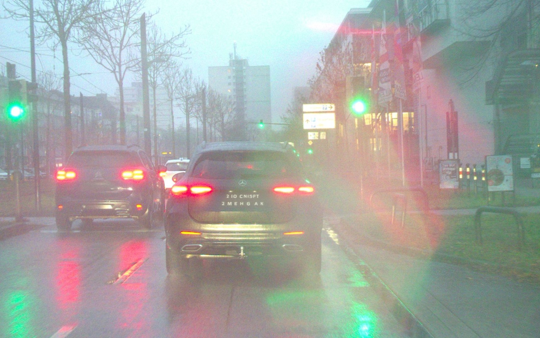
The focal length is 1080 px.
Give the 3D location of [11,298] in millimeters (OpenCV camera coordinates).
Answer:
(-2686, 1330, 11163)

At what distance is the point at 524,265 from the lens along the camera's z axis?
12273 mm

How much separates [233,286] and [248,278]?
0.19 m

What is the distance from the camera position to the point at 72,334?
29.6 ft

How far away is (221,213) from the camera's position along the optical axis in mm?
11884

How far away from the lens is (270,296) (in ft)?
38.7

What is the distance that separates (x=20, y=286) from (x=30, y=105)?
12.2 m

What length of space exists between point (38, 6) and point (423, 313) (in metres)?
26.0

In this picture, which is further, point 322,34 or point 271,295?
point 322,34

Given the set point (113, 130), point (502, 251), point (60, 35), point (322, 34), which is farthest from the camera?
point (322, 34)

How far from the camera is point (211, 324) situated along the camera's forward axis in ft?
38.7

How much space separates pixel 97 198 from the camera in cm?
1999

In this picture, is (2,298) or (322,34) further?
(322,34)

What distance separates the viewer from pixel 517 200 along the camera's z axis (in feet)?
92.3

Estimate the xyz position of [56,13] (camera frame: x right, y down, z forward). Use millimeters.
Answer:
(-6298, -4563, 31827)

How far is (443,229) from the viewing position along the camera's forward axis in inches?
705

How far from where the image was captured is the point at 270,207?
11947 mm

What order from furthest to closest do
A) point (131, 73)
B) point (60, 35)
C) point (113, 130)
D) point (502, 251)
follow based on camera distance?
point (131, 73) > point (60, 35) > point (113, 130) > point (502, 251)

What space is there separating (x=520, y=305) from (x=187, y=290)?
11.9 ft

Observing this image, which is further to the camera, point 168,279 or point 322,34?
point 322,34

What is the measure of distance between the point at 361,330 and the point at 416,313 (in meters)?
1.93

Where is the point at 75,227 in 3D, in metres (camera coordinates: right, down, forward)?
(-3.61, 1.07, 20.00)

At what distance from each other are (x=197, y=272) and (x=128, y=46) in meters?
35.9
